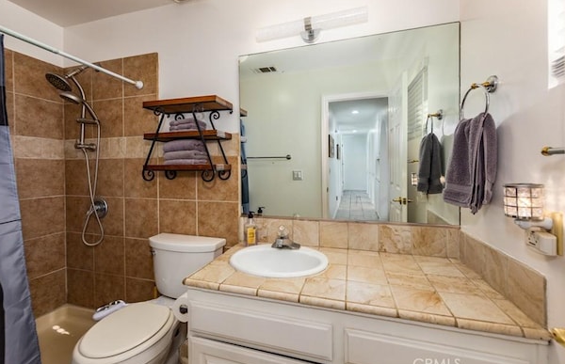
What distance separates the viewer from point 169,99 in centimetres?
164

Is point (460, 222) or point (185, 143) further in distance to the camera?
point (185, 143)

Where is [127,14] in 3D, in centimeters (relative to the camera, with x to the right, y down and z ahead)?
(-109, -118, 177)

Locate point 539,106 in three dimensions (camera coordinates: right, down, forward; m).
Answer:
(0.73, -0.22, 0.74)

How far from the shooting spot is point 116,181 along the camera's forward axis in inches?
72.0

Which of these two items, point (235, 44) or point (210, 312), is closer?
point (210, 312)

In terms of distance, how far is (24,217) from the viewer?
5.61 feet

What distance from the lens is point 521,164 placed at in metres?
0.82

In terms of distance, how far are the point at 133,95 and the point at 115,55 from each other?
35cm

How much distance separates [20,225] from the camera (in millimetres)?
1167

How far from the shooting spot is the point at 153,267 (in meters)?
1.63

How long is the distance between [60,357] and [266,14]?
2.50 m

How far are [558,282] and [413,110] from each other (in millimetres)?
909

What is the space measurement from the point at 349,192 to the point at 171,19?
1611 millimetres

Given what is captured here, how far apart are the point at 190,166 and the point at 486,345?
1.48m

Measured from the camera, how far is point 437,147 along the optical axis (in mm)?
1283

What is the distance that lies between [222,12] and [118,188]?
4.57ft

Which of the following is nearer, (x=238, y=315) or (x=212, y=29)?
(x=238, y=315)

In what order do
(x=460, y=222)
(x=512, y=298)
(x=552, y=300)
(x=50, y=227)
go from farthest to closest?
(x=50, y=227) → (x=460, y=222) → (x=512, y=298) → (x=552, y=300)

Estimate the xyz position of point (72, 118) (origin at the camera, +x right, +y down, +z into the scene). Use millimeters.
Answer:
(-1614, -491, 1930)

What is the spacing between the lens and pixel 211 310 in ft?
3.34

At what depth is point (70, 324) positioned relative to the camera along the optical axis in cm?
192

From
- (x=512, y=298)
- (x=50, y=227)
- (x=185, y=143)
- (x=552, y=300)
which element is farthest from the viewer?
(x=50, y=227)
